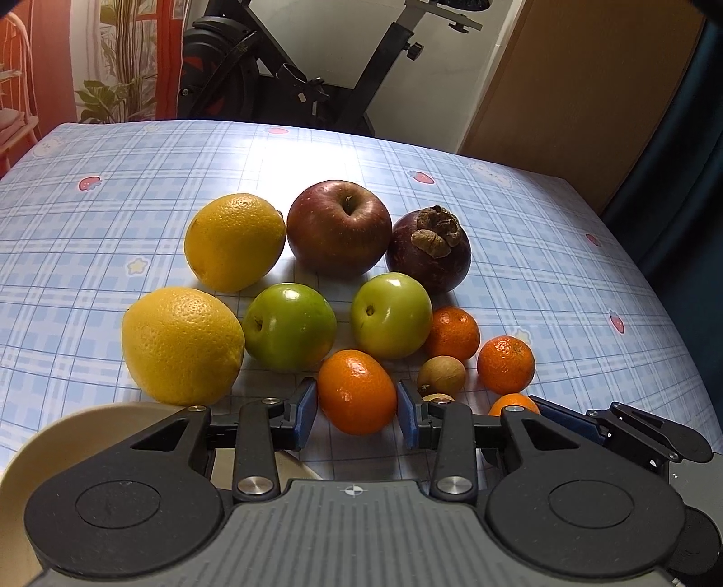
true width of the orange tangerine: 0.033m
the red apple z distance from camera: 0.187m
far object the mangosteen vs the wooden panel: the wooden panel
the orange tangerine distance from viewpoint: 0.136m
